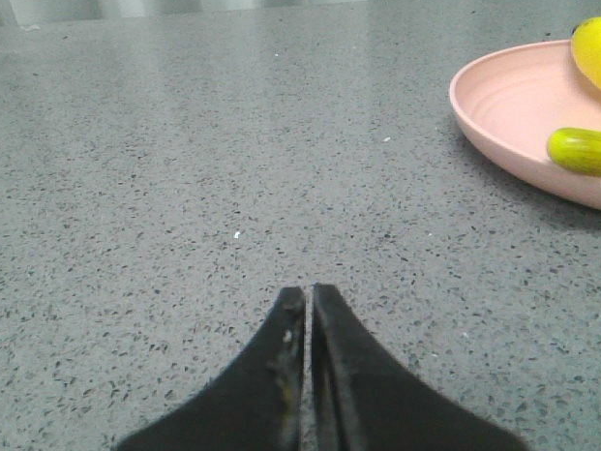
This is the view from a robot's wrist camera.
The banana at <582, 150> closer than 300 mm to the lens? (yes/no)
Yes
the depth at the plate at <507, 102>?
302 mm
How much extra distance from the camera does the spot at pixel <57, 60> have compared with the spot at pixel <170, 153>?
179 mm
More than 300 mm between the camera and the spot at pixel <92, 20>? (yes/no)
Yes
